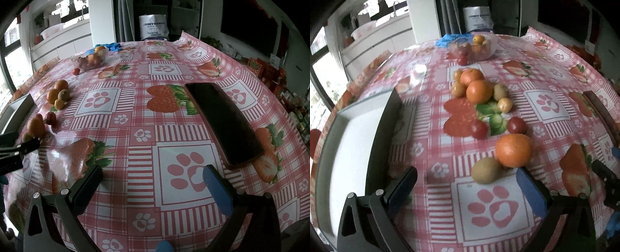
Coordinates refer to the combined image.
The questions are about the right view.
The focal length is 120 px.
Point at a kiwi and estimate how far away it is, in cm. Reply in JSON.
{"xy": [485, 171], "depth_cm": 9.9}
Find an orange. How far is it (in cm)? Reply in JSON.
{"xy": [513, 150], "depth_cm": 9.5}
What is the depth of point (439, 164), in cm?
12.5
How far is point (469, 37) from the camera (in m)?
0.275
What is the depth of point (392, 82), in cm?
25.0
